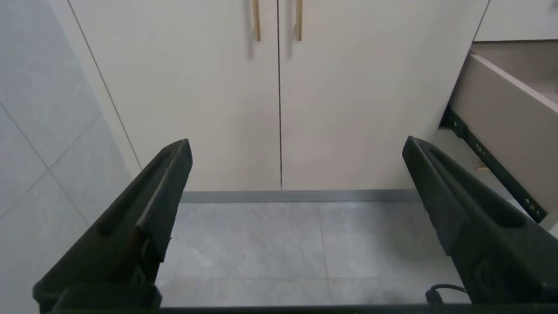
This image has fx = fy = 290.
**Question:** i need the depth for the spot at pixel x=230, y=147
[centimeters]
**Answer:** Estimated at 79.2 cm.

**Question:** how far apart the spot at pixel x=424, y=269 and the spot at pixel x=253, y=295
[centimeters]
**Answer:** Around 49.1 cm.

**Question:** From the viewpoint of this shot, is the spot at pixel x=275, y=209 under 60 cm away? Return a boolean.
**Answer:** False

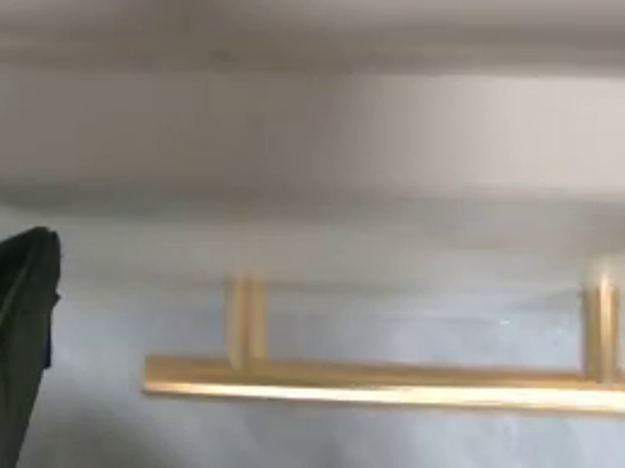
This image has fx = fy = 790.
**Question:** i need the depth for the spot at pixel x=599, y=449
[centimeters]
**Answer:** Estimated at 62.4 cm.

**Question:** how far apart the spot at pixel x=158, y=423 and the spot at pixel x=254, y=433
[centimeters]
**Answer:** Around 8.1 cm.

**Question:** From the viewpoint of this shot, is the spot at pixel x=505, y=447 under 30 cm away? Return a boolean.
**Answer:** False

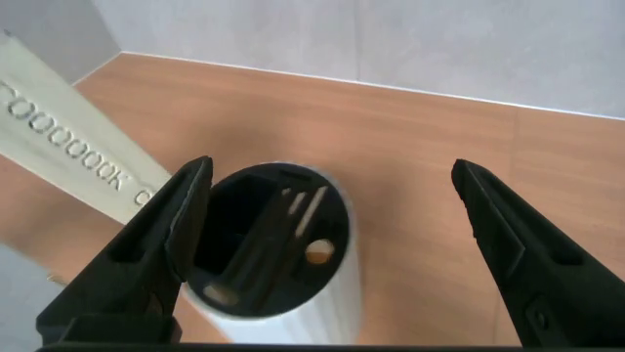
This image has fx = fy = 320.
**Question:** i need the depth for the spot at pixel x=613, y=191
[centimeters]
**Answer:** Estimated at 48.3 cm.

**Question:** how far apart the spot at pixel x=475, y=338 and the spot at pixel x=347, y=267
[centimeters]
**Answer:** Around 23.6 cm.

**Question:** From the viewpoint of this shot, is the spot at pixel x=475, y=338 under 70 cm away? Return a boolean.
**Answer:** True

